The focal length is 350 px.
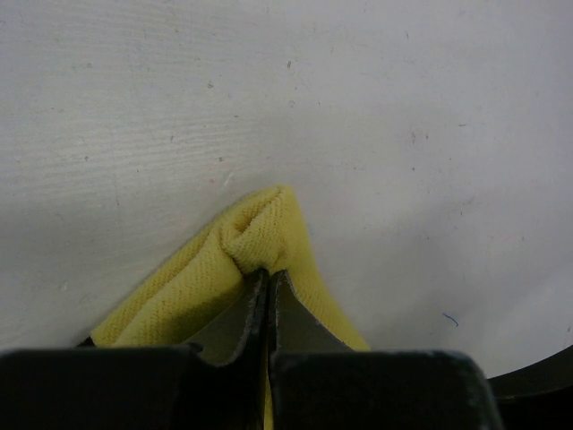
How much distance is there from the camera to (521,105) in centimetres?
32.1

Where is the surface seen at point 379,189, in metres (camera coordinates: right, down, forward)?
(0.051, -0.017, 0.207)

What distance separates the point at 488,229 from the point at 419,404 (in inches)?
11.65

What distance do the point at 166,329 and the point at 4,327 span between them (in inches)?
1.88

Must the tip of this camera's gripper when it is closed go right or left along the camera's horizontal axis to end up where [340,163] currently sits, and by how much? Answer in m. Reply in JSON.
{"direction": "right", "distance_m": 0.034}

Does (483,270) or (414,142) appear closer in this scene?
(414,142)

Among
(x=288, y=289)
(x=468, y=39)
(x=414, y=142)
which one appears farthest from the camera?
(x=468, y=39)

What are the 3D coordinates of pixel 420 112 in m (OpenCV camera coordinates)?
(0.085, -0.070, 0.230)

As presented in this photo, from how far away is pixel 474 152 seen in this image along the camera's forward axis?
272mm

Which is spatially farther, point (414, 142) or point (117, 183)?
point (414, 142)

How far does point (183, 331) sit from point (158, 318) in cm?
1.1

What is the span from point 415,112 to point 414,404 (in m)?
0.23

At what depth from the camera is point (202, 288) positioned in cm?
13.0

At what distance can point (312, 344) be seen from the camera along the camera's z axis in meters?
0.07

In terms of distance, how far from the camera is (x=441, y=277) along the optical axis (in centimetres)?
24.6

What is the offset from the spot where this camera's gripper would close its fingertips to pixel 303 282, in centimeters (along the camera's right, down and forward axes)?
(1.3, 0.5, 1.1)

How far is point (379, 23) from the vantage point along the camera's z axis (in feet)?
0.68

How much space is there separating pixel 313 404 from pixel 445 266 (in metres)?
0.24

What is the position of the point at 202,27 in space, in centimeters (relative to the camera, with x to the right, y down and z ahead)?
(-3.7, -7.9, 14.4)

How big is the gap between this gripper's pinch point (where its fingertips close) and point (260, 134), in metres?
0.06

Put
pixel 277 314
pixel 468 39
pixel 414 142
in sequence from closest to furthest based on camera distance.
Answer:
pixel 277 314 → pixel 414 142 → pixel 468 39

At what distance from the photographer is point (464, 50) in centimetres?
26.3

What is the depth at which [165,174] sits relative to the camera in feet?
0.44

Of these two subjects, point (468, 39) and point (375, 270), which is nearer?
point (375, 270)

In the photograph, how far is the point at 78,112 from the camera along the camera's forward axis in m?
0.12

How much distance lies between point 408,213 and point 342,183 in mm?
60

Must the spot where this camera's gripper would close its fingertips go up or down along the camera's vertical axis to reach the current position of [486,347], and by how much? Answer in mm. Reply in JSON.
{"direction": "down", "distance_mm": 82}
